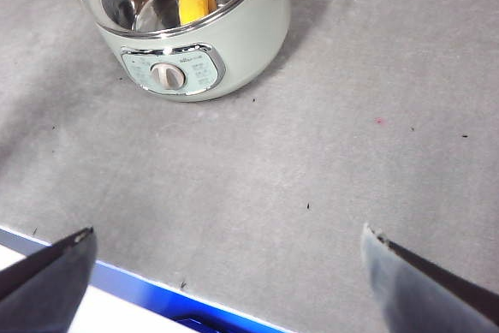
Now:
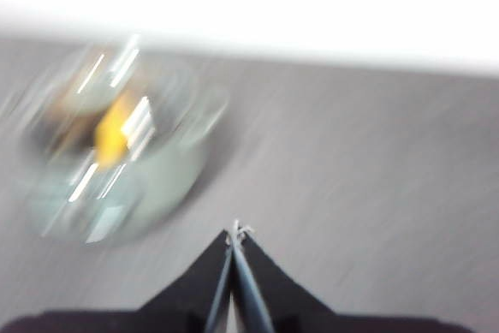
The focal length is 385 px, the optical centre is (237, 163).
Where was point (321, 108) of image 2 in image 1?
out of view
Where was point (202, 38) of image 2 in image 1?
out of view
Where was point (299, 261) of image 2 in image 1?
[404, 128]
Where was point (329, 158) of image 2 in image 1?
[447, 2]
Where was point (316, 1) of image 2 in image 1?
out of view
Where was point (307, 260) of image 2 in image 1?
[414, 127]
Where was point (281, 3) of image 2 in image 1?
out of view
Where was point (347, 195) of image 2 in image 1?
[469, 48]
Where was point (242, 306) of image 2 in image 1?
on the gripper
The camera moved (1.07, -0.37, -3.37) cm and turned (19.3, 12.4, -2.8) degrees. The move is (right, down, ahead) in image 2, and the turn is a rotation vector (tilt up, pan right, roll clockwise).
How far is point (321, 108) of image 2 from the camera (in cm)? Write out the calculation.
Same point in image 1: out of view, so can't triangulate
Estimated depth ~ 71.7 cm
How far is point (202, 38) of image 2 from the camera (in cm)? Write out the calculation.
Same point in image 1: out of view, so can't triangulate
Estimated depth ~ 90.6 cm
